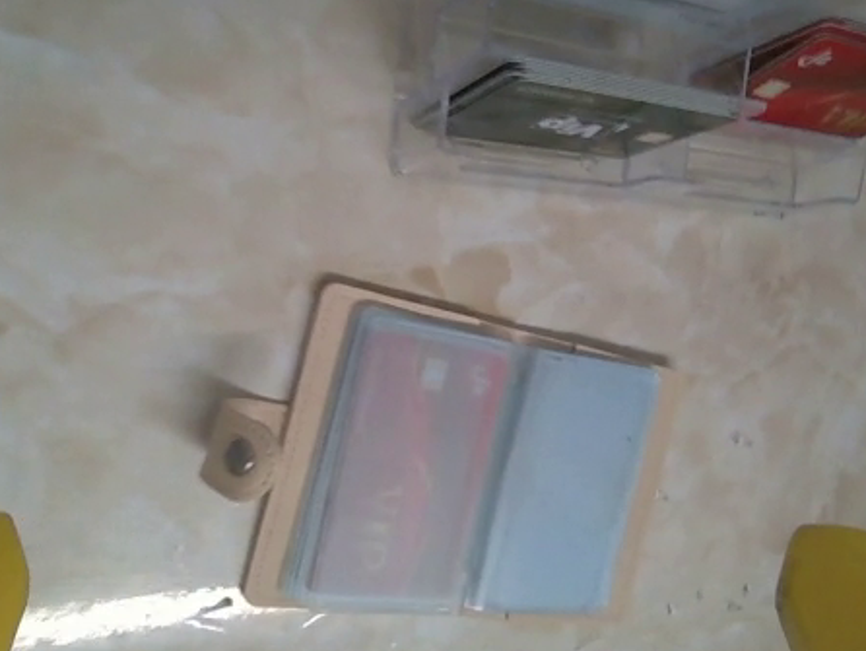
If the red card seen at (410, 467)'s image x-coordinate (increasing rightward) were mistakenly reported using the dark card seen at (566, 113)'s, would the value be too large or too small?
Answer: too large
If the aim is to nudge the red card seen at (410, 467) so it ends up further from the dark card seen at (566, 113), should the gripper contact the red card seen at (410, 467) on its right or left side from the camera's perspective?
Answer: right
